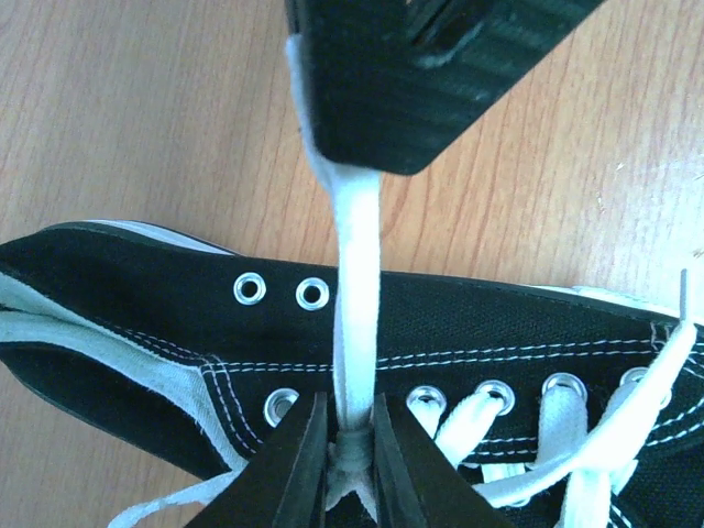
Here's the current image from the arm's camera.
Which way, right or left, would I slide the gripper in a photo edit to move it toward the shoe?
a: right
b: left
b
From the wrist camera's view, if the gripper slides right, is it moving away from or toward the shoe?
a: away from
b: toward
a
